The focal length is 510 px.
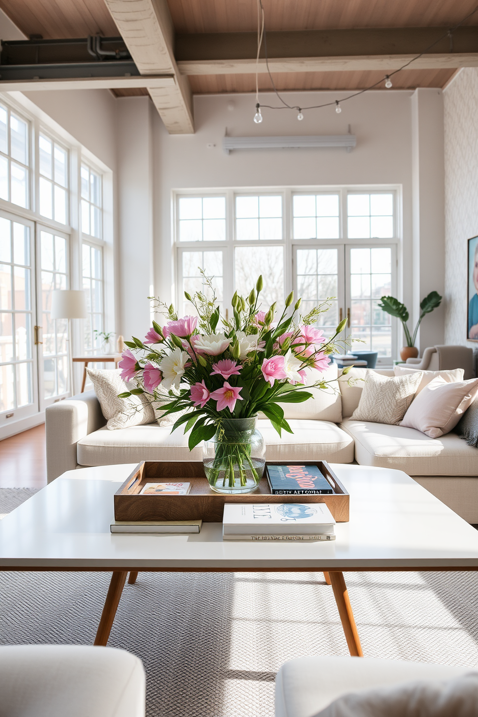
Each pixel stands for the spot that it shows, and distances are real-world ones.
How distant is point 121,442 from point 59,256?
3.92 m

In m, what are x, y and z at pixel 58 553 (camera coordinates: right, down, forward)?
(-0.44, 0.48, 1.26)

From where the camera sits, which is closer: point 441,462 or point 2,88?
point 441,462

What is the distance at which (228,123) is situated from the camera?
7066 millimetres

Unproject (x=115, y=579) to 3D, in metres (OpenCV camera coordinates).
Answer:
(-0.36, 0.65, 1.51)

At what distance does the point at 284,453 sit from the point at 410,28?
4.52m

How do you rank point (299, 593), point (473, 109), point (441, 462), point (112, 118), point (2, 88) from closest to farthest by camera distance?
point (299, 593) → point (441, 462) → point (2, 88) → point (473, 109) → point (112, 118)

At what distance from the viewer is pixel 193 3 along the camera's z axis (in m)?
4.72

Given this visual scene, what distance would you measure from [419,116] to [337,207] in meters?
1.53

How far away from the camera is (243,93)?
704 cm

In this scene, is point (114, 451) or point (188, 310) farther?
point (188, 310)

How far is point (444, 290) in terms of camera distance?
6910mm

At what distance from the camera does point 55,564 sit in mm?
1226

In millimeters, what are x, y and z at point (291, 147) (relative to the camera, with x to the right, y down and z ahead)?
(717, -2863, 6969)

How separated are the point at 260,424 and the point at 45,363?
134 inches

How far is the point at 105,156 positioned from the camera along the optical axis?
22.0ft

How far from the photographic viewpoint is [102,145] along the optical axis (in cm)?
661

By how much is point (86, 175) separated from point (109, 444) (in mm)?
4985

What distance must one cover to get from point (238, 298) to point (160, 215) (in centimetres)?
619

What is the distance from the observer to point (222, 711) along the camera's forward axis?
133cm

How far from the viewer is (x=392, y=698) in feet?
1.61

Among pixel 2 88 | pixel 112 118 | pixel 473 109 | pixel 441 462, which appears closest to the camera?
pixel 441 462

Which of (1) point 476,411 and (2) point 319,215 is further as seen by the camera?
(2) point 319,215
